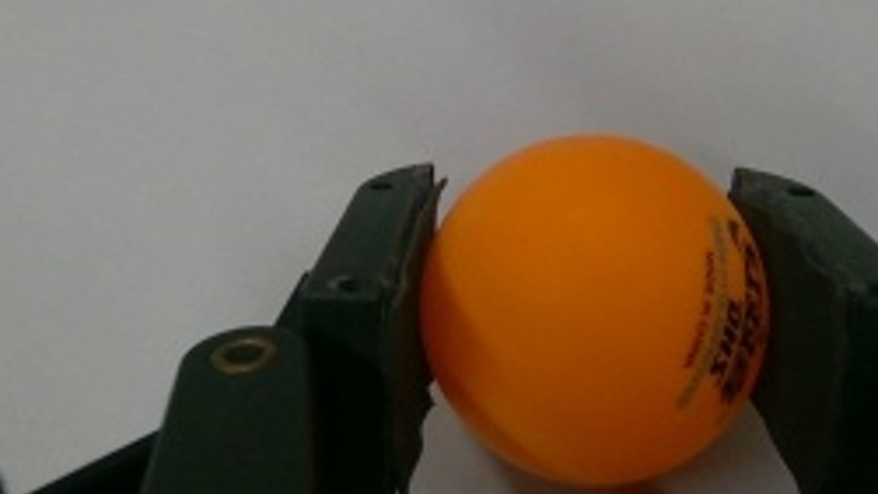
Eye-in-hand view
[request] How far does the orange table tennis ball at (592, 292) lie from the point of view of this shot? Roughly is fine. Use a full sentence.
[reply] In this image, the depth of the orange table tennis ball at (592, 292) is roughly 3 in.
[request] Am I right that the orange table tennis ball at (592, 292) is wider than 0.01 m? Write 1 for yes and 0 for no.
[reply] 1
